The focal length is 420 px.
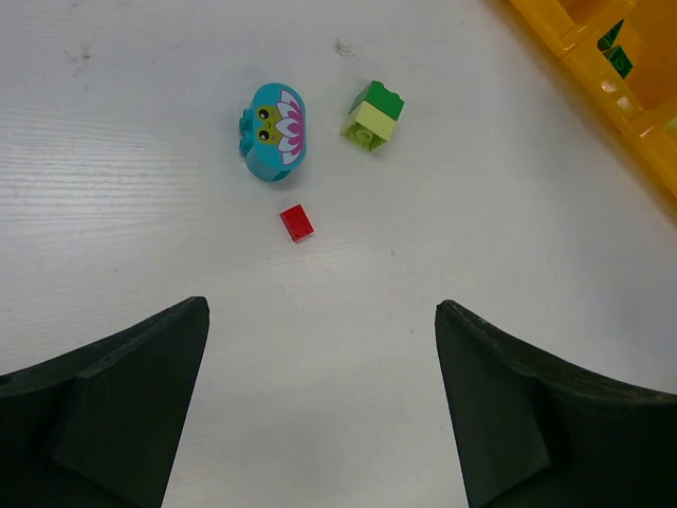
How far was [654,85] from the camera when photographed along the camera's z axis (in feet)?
1.484

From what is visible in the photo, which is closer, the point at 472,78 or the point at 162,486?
the point at 162,486

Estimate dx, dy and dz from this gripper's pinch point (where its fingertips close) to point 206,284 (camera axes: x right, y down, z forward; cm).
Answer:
(-8.4, 0.0, 13.9)

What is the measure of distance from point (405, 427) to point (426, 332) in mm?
80

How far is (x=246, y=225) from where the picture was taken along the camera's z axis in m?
0.303

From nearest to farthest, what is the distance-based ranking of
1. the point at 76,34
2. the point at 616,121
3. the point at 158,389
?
the point at 158,389 → the point at 76,34 → the point at 616,121

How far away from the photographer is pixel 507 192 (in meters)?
0.404

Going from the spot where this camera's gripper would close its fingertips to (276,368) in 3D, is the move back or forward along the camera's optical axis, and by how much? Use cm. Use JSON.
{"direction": "forward", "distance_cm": 15.4}

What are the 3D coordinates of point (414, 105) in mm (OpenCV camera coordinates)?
(71, -139, 369)

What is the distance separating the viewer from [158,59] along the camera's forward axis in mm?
288

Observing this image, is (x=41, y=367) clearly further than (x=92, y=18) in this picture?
No

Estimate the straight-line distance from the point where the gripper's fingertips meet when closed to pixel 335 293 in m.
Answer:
0.177

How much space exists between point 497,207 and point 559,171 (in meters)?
0.098

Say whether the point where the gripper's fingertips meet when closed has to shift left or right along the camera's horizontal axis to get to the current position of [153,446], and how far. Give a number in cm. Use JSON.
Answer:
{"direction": "left", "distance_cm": 4.1}

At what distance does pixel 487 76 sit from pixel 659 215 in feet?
0.948

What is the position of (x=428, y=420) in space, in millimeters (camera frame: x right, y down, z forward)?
(80, 136, 349)

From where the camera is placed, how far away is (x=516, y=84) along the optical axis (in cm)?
42.0

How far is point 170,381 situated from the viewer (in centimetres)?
11.7

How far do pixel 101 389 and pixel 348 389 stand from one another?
10.20 inches

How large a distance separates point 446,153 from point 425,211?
0.198ft

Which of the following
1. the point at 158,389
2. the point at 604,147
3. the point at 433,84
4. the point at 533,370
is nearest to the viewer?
the point at 533,370

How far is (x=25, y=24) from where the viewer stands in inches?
10.20

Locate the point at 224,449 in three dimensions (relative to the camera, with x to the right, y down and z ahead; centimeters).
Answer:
(-7.6, 13.1, 28.5)

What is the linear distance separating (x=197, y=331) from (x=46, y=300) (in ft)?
0.565

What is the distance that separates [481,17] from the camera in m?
0.410

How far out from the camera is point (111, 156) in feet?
0.893

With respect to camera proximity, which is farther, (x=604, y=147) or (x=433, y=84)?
(x=604, y=147)
